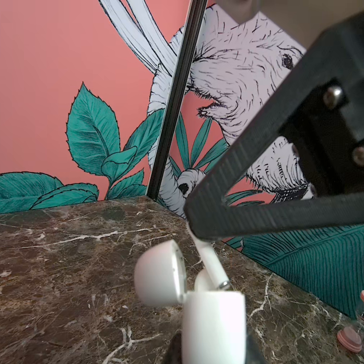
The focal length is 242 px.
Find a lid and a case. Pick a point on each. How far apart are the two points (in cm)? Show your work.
Lid: at (160, 276), depth ≈ 7.8 cm
Case: at (214, 319), depth ≈ 7.1 cm
Difference in the image plane ≈ 2.0 cm
Depth difference = 7.8 - 7.1 = 0.7 cm
Total distance = √(difference in the image plane² + depth difference²) = √(2.0² + 0.7²) = 2.1 cm
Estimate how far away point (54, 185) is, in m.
0.588
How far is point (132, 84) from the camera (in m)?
0.660
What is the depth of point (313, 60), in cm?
8.1
